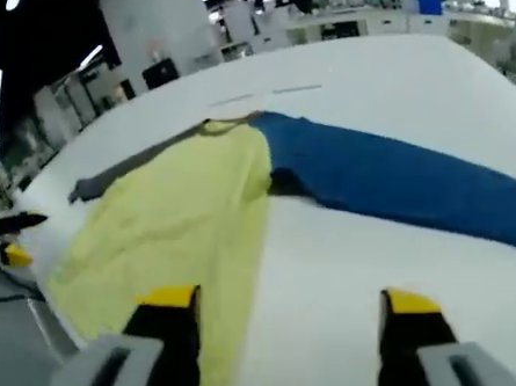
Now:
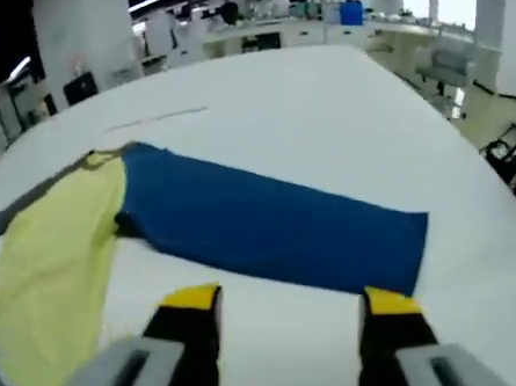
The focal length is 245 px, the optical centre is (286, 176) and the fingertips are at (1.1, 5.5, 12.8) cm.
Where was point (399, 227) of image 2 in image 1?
out of view
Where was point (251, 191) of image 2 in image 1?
[402, 155]
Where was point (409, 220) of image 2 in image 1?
out of view
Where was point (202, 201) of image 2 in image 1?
[360, 162]
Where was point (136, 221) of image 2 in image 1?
[298, 179]
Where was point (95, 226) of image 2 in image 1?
[241, 184]
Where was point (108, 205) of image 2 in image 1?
[252, 165]
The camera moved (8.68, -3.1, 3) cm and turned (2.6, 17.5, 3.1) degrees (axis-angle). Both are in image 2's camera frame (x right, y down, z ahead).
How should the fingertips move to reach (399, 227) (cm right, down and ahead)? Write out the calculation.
Same point in image 1: out of view, so can't triangulate
Depth ≈ 19.5 cm
Right of the camera ≈ 9.9 cm
Down from the camera ≈ 4.5 cm
From the fingertips = (right, down, depth) - fingertips = (9.9, 4.5, 19.5) - (1.1, 5.5, 12.8) = (8.8, -1.0, 6.7) cm
Is that point where the fingertips would close? no
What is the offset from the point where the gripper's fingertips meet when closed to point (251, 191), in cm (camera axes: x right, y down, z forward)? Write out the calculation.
Same point in image 1: (402, 155)
Lens distortion: too large to triangulate
Depth ≈ 25.3 cm
Right of the camera = (x - centre x) * depth / focal length = (251 - 286) * 25.3 / 245 = -3.6 cm
Down from the camera = (y - centre y) * depth / focal length = (191 - 176) * 25.3 / 245 = 1.5 cm
From the fingertips = (right, down, depth) - fingertips = (-3.6, 1.5, 25.3) - (1.1, 5.5, 12.8) = (-4.7, -4.0, 12.5) cm
Is that point where the fingertips would close? no
